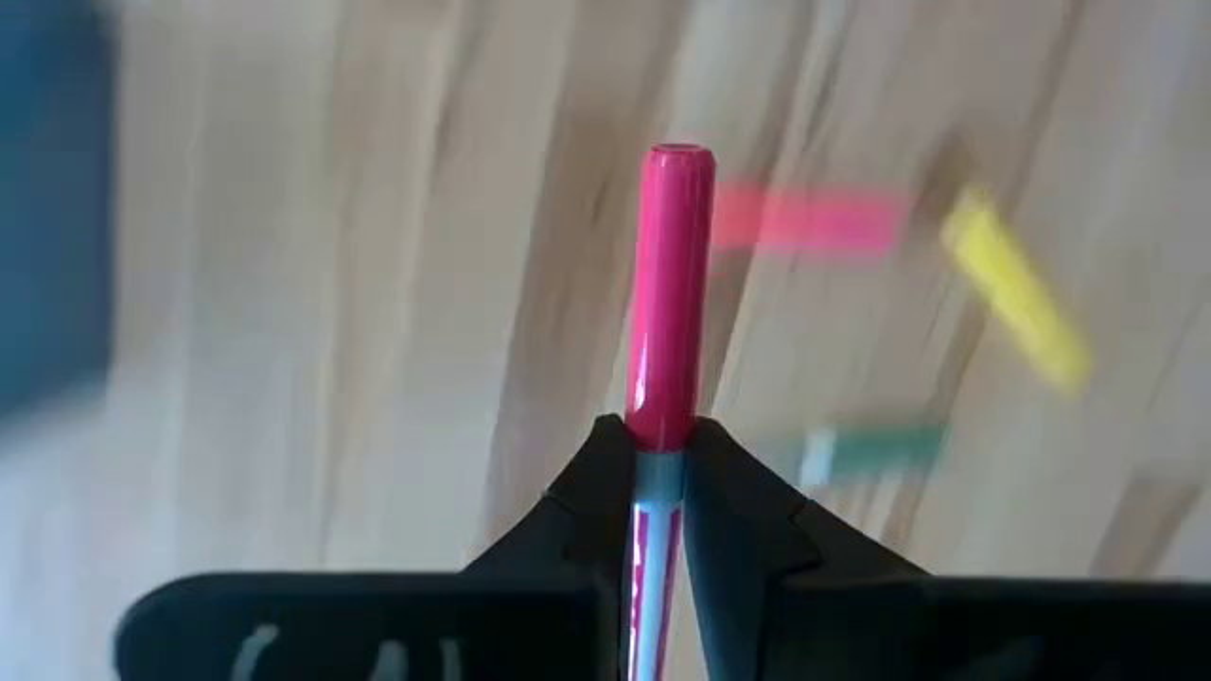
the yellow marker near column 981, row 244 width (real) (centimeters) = 2.1
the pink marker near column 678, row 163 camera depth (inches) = 3.3
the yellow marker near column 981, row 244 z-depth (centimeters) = 23.6
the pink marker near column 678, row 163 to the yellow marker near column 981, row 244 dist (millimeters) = 205
